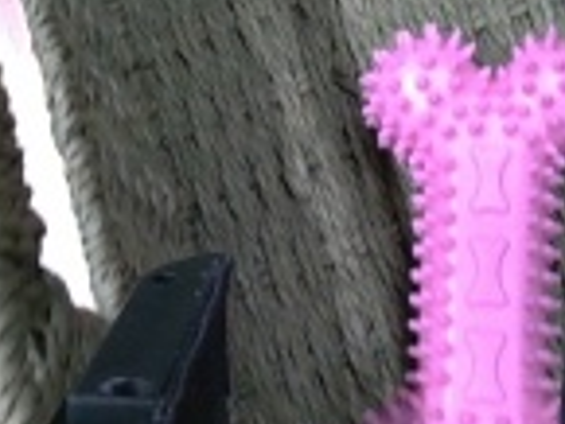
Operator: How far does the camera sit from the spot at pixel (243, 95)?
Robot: It's 23.2 centimeters away.
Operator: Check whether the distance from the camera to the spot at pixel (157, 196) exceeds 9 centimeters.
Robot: yes
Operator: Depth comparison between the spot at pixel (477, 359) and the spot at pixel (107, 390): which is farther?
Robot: Looks like the spot at pixel (477, 359).
